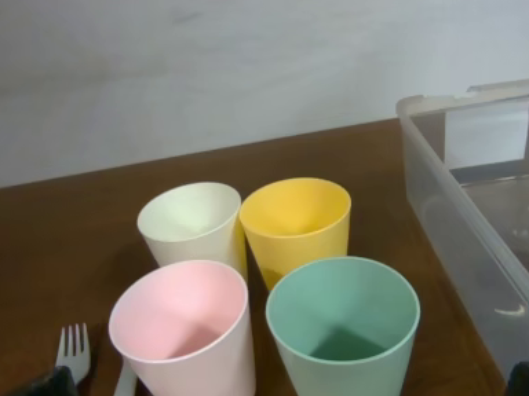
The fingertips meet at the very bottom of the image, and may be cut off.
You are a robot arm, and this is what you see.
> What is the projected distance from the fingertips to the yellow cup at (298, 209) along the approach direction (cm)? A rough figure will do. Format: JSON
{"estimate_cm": 25}
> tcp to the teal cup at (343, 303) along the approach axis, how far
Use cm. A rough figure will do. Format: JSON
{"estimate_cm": 15}
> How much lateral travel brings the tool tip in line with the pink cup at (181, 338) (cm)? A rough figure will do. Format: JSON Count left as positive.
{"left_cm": 7}
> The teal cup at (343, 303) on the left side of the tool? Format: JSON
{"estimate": false}
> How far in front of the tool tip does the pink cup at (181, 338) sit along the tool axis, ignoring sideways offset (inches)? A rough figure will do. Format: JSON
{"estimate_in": 6}
